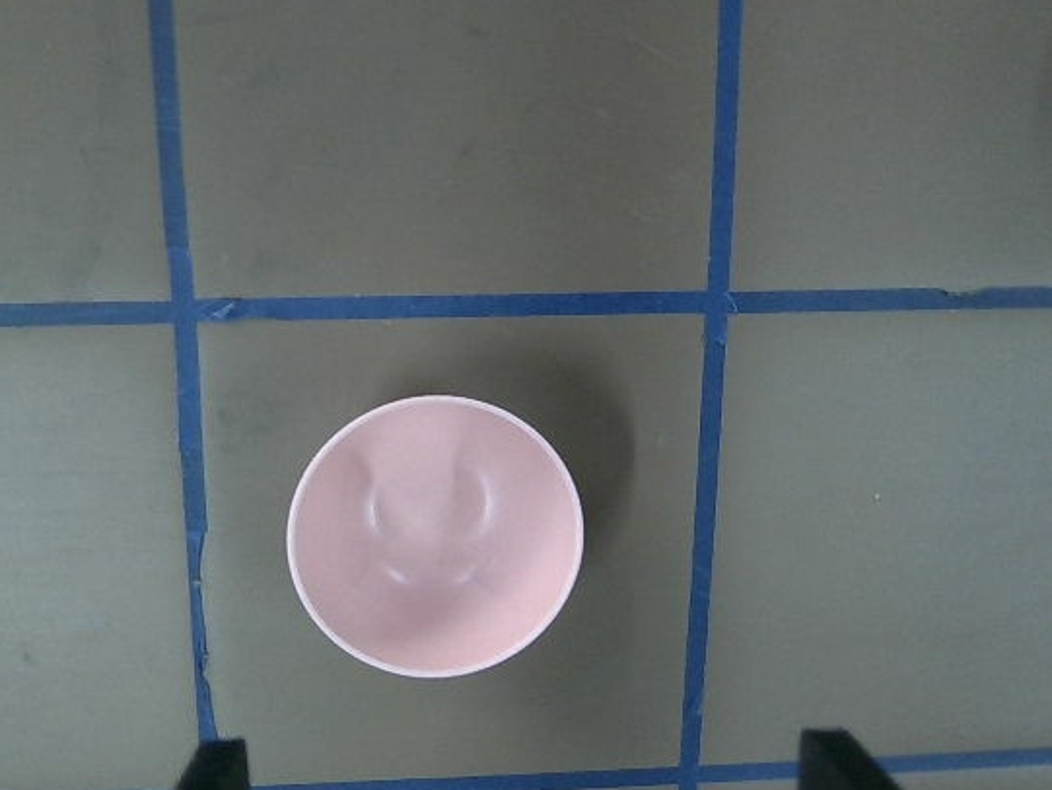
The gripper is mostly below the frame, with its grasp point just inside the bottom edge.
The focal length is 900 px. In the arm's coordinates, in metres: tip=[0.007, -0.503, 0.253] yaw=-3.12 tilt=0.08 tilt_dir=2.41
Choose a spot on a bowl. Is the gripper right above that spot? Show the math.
Bowl: pixel (436, 530)
Where the gripper would land: (449, 472)
Error right in the picture ≈ -0.007 m
Error up in the picture ≈ -0.028 m
Picture right, in the arm's axes = (cos(yaw), sin(yaw)) = (cos(-3.12), sin(-3.12)) = (-1.000, -0.022)
Picture up, in the arm's axes = (-sin(yaw), cos(yaw)) = (0.022, -1.000)
Move = error right * picture right + error up * picture up = -0.007 * (-1.000, -0.022) + (-0.028) * (0.022, -1.000) = (0.006, 0.028) m
New position = tip + move = (0.007, -0.503) + (0.006, 0.028) = (0.013, -0.475) m
Length of the move = sqrt(0.006^2 + 0.028^2) = 0.029 m
Lined up (within 0.02 m)? 0.029 >= 0.02, so no
